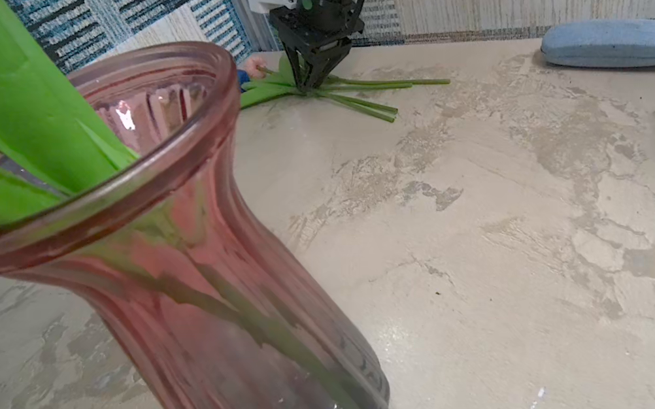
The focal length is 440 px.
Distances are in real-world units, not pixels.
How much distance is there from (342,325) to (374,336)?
0.335 ft

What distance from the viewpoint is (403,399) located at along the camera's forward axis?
0.28m

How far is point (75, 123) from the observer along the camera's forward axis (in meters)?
0.14

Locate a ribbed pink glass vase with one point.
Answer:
(253,325)

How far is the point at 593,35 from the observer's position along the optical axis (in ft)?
1.49

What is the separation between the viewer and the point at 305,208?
1.505ft

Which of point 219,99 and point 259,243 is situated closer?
point 219,99

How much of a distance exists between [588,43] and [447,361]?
0.39 meters

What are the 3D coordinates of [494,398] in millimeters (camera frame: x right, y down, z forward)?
(102, 112, 253)

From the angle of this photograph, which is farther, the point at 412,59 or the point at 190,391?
the point at 412,59

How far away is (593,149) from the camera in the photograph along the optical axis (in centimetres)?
37.5

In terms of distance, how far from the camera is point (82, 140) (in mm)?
145

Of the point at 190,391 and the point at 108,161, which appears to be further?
the point at 190,391

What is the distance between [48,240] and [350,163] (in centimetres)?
38.5

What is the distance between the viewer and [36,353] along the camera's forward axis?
43.6cm

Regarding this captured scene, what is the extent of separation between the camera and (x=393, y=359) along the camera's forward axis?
0.980 ft

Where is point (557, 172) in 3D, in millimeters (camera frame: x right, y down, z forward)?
(210, -28, 370)

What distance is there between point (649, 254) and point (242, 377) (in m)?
0.28
